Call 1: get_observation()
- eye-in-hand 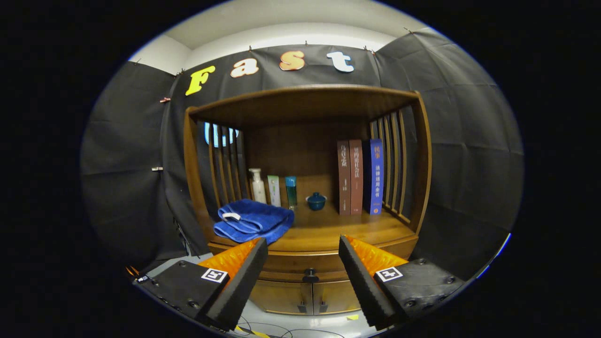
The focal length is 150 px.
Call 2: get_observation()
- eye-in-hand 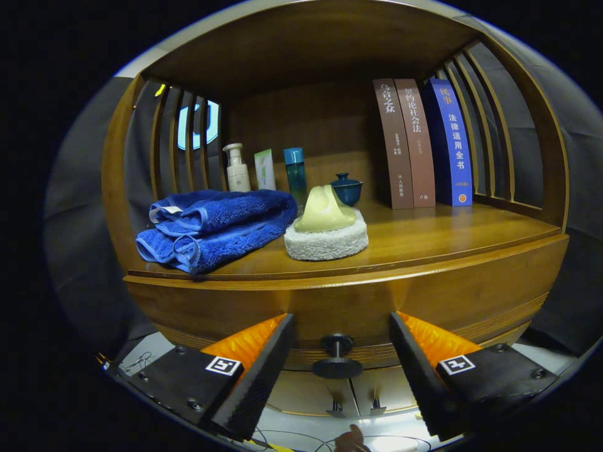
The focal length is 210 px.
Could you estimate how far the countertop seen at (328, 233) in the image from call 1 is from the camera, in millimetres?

372mm

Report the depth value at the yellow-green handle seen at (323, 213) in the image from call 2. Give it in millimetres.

168mm

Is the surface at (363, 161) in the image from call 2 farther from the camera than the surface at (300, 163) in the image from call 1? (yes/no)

No

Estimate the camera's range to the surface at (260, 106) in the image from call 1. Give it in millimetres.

327mm

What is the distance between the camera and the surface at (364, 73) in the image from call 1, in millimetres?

927mm

